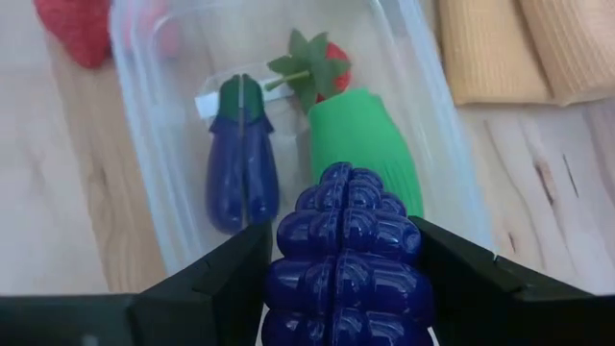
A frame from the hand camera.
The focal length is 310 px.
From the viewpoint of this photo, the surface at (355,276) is 3 in away.
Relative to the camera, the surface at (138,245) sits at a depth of 6 in.
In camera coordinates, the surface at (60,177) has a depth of 6 in.
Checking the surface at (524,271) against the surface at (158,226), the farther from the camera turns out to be the surface at (158,226).
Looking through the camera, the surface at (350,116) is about 5 in away.
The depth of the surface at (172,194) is 6 in.
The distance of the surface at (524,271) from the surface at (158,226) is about 6 in.
